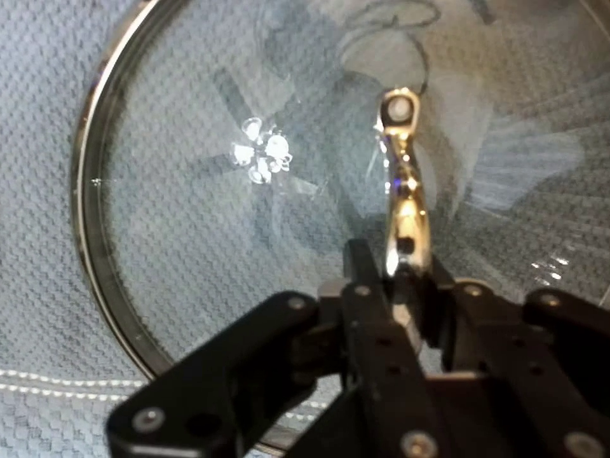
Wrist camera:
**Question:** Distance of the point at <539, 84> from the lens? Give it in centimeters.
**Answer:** 19.3

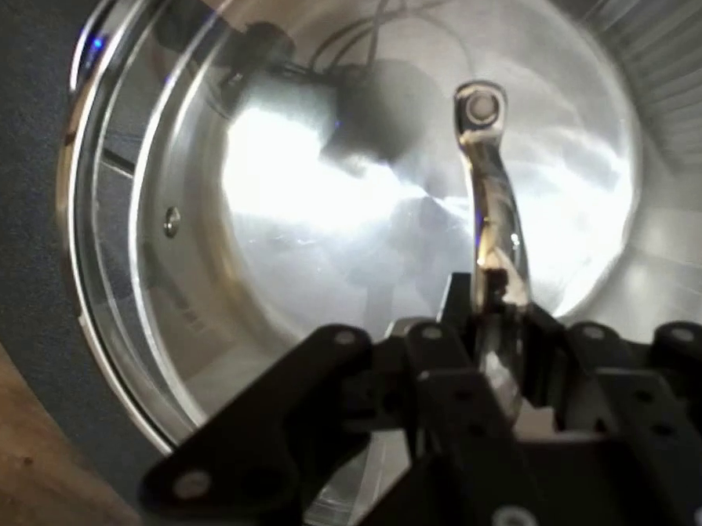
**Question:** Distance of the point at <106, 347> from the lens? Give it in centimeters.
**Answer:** 21.4

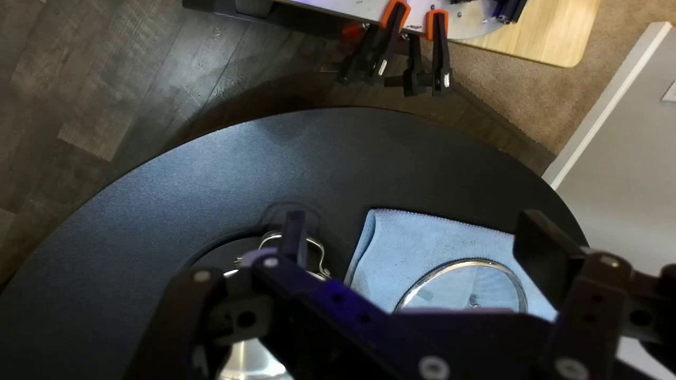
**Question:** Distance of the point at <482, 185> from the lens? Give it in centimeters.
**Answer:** 59.7

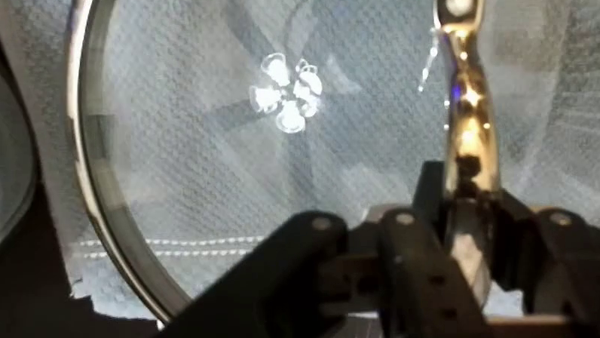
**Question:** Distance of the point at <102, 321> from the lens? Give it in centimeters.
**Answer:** 38.5

